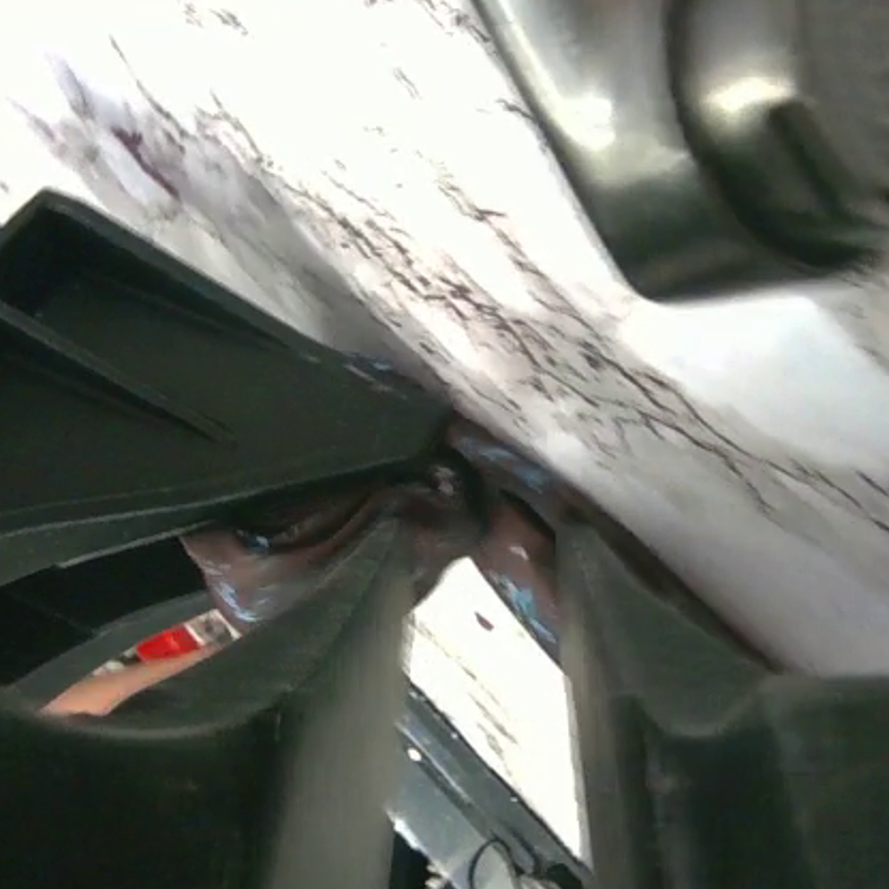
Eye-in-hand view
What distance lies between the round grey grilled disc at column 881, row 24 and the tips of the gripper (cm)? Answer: 11.1
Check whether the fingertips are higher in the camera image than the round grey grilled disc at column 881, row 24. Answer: no
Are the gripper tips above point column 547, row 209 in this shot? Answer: no
